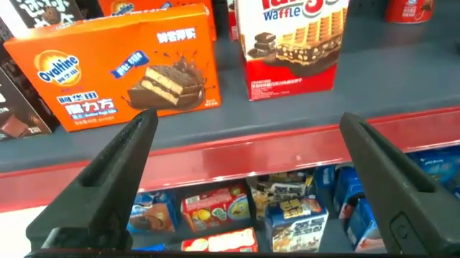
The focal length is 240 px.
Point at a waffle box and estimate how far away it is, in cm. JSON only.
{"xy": [290, 29], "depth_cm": 21.9}
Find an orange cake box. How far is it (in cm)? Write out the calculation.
Pixel: (111, 67)
Opposite edges: (32, 83), (213, 53)
Size in the image = √((213 − 32)² + (83 − 53)²) = 183 px
True size ≈ 16.9 cm
Distance = focal length × true size ÷ size in the image = 240 × 16.9 ÷ 183 = 22.2 cm
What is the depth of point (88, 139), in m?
0.249
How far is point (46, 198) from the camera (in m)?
0.222
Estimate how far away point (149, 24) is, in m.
0.201
